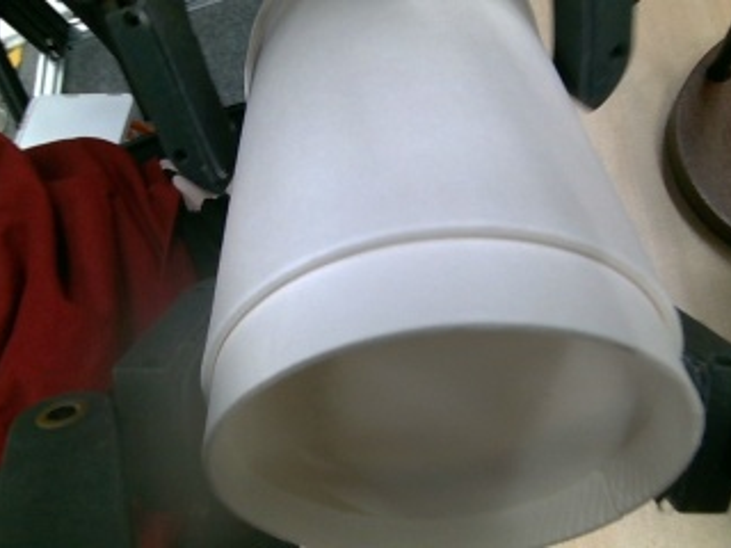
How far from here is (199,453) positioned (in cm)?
6.6

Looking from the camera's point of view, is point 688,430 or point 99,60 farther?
point 99,60

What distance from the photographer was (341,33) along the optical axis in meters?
0.079

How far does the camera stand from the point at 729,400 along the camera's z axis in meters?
0.067

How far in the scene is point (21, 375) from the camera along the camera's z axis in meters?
0.207

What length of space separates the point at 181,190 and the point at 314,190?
0.965ft

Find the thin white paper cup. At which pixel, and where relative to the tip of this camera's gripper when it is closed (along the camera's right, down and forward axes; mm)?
(423, 263), offset (-4, -7, -61)

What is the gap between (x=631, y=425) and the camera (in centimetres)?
6.9

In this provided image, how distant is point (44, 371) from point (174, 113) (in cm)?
16.2

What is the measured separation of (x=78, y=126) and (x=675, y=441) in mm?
1189

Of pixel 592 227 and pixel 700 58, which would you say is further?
pixel 700 58

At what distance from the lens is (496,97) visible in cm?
6.8

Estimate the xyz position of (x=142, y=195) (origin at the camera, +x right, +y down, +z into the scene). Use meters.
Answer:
(-0.139, -0.049, 0.309)

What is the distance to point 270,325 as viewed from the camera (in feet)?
0.179

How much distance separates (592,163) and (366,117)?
0.033 m

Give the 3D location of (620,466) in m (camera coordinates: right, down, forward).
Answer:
(0.038, 0.029, 0.073)

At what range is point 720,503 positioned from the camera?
0.073 meters

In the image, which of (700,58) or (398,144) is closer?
(398,144)
